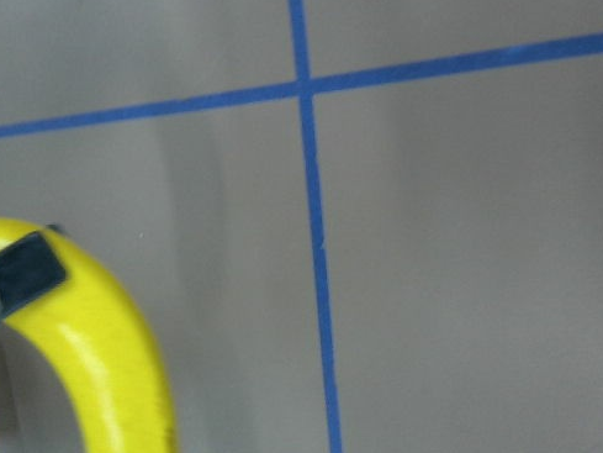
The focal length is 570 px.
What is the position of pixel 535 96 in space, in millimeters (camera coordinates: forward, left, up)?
(304, -123, 68)

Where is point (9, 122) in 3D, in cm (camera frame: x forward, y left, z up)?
(46.8, 24.5, 8.7)

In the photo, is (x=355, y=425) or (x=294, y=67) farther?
(x=355, y=425)

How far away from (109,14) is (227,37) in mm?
100

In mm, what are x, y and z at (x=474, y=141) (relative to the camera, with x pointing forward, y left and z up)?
(321, -96, 48)

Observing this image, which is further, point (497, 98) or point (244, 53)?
point (244, 53)

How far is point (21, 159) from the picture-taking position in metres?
0.47

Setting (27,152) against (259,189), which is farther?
(27,152)

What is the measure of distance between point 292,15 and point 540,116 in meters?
0.16

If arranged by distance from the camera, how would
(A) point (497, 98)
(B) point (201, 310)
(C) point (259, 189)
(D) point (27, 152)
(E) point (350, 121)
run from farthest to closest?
(D) point (27, 152) → (B) point (201, 310) → (C) point (259, 189) → (E) point (350, 121) → (A) point (497, 98)

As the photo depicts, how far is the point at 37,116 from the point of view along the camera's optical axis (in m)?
0.45

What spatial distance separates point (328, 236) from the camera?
14.59 inches

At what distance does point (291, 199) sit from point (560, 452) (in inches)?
8.76

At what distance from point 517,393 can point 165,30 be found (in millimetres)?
325

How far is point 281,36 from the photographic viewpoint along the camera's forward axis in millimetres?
354

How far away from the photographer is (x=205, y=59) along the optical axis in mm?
379

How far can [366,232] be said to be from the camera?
359mm

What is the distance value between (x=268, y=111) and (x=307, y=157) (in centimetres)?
4.0

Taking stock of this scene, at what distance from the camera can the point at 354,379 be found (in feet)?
1.27

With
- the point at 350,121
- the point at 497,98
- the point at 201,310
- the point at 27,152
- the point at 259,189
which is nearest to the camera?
the point at 497,98

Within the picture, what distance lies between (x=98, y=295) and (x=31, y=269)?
2.8 cm

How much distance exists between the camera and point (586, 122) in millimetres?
297

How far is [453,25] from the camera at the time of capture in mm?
313
